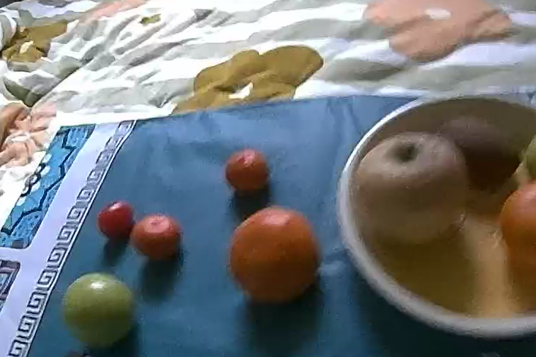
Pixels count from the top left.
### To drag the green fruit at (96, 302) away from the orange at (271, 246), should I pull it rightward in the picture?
No.

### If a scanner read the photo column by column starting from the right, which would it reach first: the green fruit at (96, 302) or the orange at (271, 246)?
The orange.

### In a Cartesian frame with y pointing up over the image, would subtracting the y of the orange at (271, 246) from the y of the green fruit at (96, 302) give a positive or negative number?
Negative.

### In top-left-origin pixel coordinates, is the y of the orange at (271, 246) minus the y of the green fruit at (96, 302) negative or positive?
Negative.

